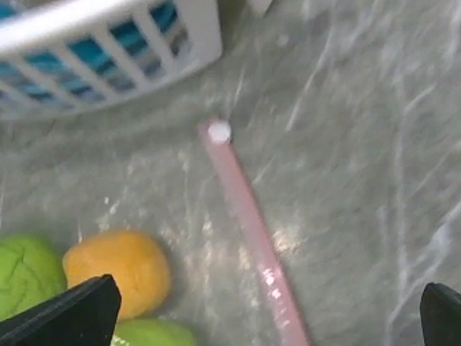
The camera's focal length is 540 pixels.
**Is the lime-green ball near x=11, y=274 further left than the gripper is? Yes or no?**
Yes

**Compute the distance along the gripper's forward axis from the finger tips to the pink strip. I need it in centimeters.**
17.9 centimeters

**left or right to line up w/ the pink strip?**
Left

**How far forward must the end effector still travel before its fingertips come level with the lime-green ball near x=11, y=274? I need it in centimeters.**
9.6 centimeters

